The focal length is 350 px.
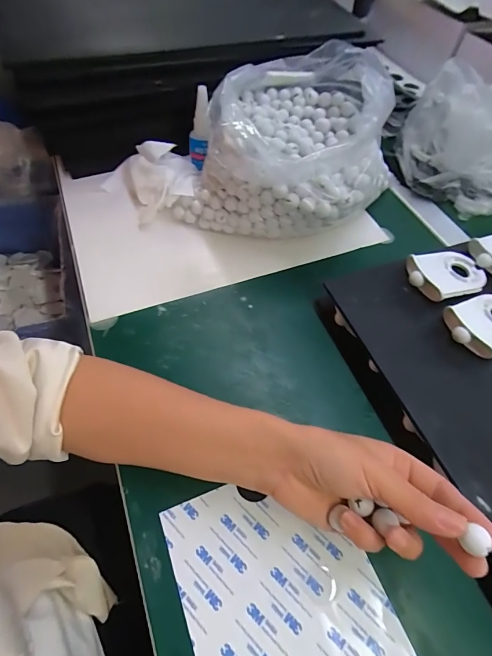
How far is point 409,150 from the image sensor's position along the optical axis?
509 millimetres

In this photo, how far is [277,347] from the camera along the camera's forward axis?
0.367 meters

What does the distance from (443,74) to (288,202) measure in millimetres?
333

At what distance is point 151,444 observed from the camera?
251mm

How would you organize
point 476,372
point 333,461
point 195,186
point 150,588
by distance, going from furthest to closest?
1. point 195,186
2. point 476,372
3. point 150,588
4. point 333,461

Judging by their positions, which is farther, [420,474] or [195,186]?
[195,186]

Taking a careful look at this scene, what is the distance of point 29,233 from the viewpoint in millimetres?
879

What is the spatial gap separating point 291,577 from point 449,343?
0.249 metres

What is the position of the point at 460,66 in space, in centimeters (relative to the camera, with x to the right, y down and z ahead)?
(29.3, -35.8, 48.2)

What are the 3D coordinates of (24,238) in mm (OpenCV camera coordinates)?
(-559, -227, 889)

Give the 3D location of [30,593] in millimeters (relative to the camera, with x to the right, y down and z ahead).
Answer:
(-201, 249, 330)

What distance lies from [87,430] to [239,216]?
0.288m

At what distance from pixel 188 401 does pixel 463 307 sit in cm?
28.7

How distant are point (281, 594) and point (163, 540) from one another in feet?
0.307

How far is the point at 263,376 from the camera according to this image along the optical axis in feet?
1.141

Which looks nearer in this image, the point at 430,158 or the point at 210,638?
the point at 210,638

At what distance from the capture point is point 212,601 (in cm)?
24.8

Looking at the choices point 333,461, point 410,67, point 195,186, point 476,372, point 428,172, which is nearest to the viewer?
point 333,461

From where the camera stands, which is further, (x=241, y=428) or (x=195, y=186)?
(x=195, y=186)

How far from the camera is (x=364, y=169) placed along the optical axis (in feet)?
1.221

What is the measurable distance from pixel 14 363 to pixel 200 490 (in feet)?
0.556

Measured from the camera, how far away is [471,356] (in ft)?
1.097

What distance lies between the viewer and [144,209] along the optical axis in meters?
0.466
